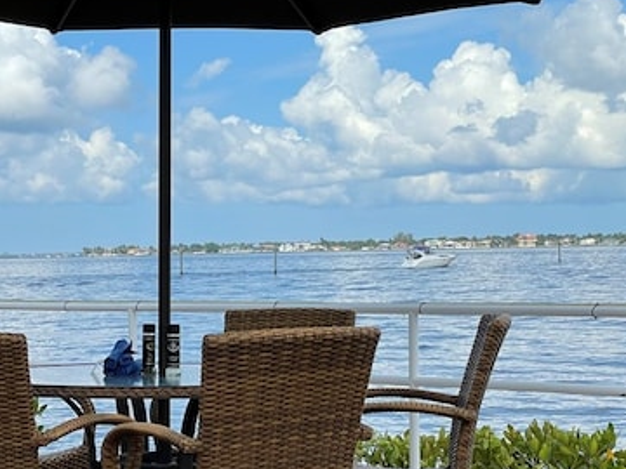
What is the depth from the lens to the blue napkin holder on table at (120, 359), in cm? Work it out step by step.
Edge pixels: (123, 338), (123, 379)
True size across the view ≈ 13.1 cm
Size in the image = 379 - 338 = 41 px
Focal length ≈ 1270 px
Distance from the camera = focal length * true size / size in the image = 1270 * 13.1 / 41 = 405.8 cm
